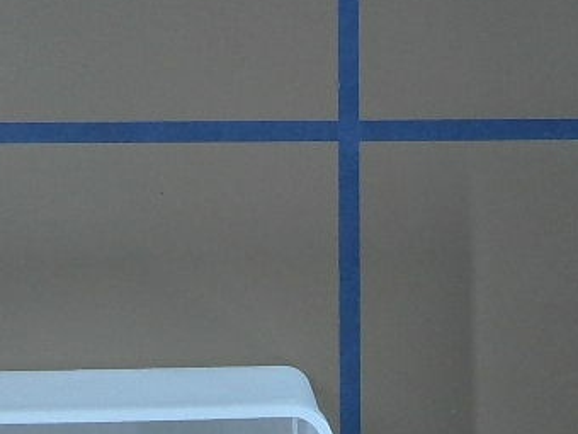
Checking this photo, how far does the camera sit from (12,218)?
0.380 metres

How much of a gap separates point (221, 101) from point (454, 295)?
0.144 m

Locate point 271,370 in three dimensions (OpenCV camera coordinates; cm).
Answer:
(-0.8, 7.2, 37.7)

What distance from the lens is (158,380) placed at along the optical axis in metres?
0.379

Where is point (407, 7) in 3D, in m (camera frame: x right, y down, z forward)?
(0.056, -0.099, 0.370)

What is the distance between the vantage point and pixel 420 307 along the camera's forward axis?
376 millimetres

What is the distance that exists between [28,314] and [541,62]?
27.2 centimetres

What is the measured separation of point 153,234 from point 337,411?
122 millimetres

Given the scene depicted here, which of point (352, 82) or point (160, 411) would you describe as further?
point (352, 82)

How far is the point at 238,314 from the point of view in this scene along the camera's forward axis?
0.379 meters

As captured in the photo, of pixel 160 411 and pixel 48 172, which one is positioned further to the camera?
pixel 48 172

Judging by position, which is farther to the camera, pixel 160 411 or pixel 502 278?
pixel 502 278

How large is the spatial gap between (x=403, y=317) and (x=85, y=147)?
0.172 metres

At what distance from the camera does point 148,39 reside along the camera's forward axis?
0.375 meters

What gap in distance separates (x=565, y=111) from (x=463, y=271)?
89 millimetres

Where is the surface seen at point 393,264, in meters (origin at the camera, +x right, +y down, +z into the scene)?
(0.050, 0.023, 0.375)

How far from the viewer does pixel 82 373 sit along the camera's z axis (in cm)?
38.2

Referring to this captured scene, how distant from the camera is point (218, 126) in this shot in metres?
0.375

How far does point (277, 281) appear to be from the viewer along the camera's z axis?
14.86 inches

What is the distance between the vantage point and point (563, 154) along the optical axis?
0.371 m

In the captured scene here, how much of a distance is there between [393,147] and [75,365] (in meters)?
0.184
